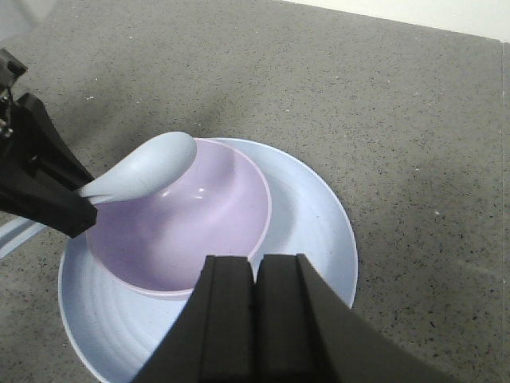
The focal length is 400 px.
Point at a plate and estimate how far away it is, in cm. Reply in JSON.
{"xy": [115, 325], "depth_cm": 28.7}
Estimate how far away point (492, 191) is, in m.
0.371
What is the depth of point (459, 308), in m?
0.305
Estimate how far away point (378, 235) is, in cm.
34.1
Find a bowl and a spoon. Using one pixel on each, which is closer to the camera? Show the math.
Bowl: pixel (153, 241), depth ≈ 32.9 cm
Spoon: pixel (154, 165), depth ≈ 24.6 cm
Comparison: 24.6 < 32.9
Closer: spoon
